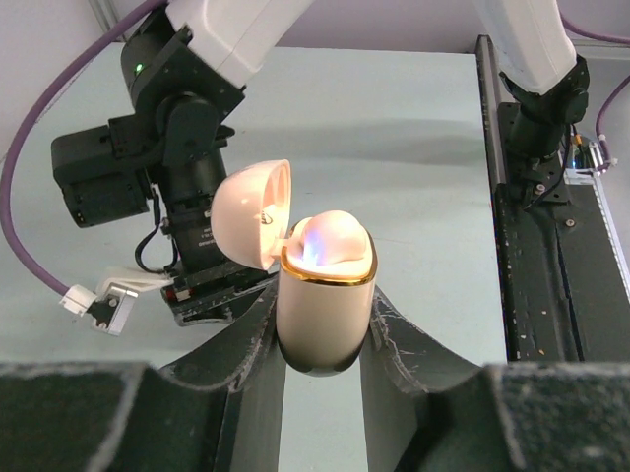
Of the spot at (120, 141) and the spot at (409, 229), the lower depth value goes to the spot at (120, 141).
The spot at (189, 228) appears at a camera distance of 34.3 centimetres.
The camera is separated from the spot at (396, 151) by 59.5 centimetres.
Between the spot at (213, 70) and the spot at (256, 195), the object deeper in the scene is the spot at (213, 70).
